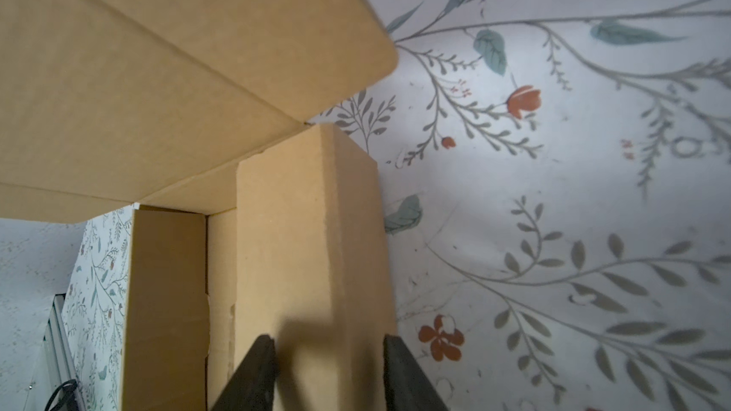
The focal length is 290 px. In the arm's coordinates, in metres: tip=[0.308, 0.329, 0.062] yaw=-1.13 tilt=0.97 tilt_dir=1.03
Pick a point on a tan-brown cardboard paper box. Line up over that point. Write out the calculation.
Tan-brown cardboard paper box: at (124, 63)
Going straight down, the gripper lands at: (331, 354)
Error right in the picture ≈ -0.002 m
Error up in the picture ≈ 0.064 m
Picture right, in the arm's axes = (cos(yaw), sin(yaw)) = (cos(-1.13), sin(-1.13)) = (0.427, -0.904)
Picture up, in the arm's axes = (-sin(yaw), cos(yaw)) = (0.904, 0.427)
Move = error right × picture right + error up × picture up = -0.002 × (0.427, -0.904) + 0.064 × (0.904, 0.427) = (0.057, 0.029) m
Goal = tip + move = (0.308, 0.329) + (0.057, 0.029) = (0.365, 0.358) m
Length of the move = √(0.057² + 0.029²) = 0.064 m
Already lined up (within 0.02 m)? 0.064 ≥ 0.02, so no
